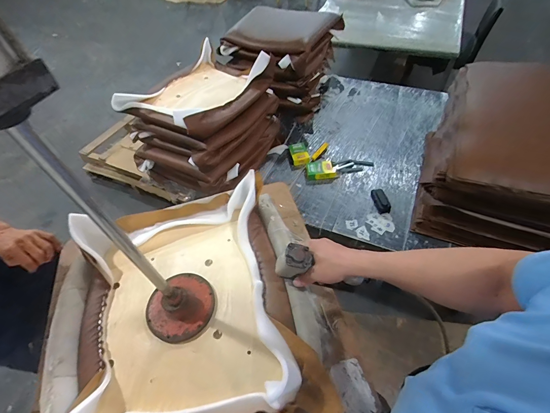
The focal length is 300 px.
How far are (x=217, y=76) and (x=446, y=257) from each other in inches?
46.77

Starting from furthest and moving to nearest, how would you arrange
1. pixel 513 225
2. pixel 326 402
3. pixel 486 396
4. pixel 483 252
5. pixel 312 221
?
pixel 312 221, pixel 513 225, pixel 326 402, pixel 483 252, pixel 486 396

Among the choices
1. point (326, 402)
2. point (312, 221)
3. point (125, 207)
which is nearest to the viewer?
point (326, 402)

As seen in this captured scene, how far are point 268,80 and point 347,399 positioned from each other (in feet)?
3.822

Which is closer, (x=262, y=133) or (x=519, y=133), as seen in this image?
(x=519, y=133)

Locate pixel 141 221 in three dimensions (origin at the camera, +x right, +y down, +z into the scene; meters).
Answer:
(-0.351, 0.040, 0.778)

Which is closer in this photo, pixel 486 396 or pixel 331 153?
pixel 486 396

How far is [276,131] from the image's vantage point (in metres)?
1.389

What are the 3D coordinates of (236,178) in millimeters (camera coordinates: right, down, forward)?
(-158, -115, 1233)

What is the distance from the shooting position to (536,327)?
250mm

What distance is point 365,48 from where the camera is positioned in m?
2.189

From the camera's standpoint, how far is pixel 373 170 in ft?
4.274

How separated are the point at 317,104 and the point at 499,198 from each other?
0.959 m

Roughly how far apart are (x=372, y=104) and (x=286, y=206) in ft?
3.281

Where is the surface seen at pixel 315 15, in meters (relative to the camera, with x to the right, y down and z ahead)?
(0.199, -0.946, 1.474)

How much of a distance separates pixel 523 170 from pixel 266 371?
88.6 centimetres

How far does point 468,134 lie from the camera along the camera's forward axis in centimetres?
86.4

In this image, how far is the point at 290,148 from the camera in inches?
55.08

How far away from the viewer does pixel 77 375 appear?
58.6 centimetres

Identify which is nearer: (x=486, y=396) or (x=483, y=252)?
(x=486, y=396)

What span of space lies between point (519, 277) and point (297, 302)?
374mm

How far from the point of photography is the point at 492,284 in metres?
0.412

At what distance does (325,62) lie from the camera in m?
1.659
